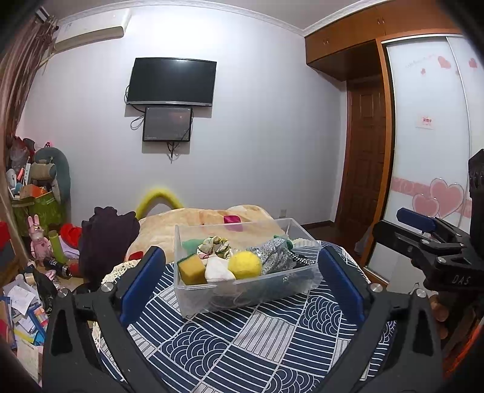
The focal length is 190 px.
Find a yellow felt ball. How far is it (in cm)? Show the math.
Position in the image: (244, 264)
Opposite edges: (227, 267), (261, 262)
Apparent size = sqrt((261 - 227)^2 + (267 - 262)^2) = 34 px
Physical size: about 4.7 cm
Depth = focal length * physical size / apparent size = 190 * 4.7 / 34 = 26.3 cm
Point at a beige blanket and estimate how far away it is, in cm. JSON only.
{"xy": [212, 219], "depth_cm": 85.4}
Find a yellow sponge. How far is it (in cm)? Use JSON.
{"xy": [191, 270], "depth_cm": 22.7}
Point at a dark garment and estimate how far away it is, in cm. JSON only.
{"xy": [106, 236], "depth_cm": 59.5}
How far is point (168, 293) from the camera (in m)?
0.27
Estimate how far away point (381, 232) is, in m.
0.12
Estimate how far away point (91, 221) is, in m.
0.65
